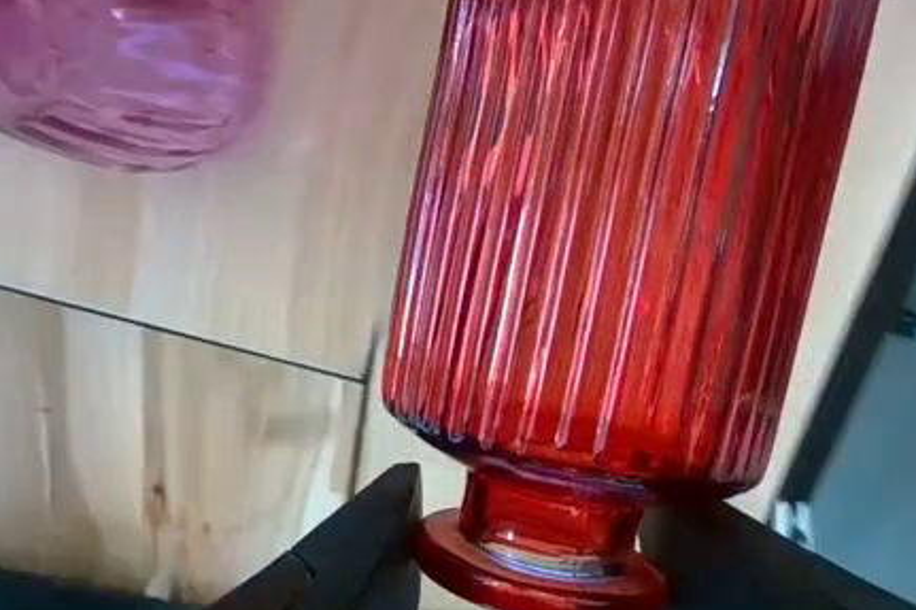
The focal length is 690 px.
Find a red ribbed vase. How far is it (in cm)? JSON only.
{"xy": [613, 245], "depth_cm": 7.7}
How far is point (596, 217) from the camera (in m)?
0.077
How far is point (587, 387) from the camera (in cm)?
7.7
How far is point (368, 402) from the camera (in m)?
0.319
